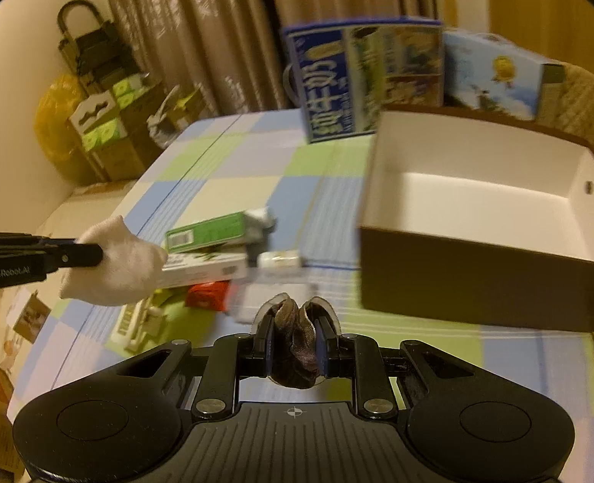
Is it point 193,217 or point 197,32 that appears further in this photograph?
point 197,32

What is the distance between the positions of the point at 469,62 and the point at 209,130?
623 millimetres

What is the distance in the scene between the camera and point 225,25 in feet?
4.018

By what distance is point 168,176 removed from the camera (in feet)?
1.856

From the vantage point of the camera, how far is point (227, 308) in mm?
318

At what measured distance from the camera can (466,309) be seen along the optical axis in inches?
9.16

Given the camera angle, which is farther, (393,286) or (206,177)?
(206,177)

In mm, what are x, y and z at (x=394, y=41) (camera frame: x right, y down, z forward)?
(165, -344, 381)

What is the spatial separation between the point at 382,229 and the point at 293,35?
1.222 feet

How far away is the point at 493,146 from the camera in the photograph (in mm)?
328

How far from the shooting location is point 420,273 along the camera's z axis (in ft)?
0.713

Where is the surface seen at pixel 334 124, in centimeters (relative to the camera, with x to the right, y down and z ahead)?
(7.0, -21.9, 50.6)

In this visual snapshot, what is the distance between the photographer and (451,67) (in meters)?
0.427

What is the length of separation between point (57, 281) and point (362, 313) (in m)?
1.202

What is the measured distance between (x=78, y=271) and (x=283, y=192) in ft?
1.054

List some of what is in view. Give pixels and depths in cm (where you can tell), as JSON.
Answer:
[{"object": "small red packet", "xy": [207, 294], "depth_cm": 31.7}, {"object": "dark crumpled pouch", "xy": [296, 334]}, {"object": "green-and-white packet", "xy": [211, 230], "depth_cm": 33.0}]

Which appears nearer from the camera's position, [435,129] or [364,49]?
[435,129]

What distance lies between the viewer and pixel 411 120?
0.354 meters
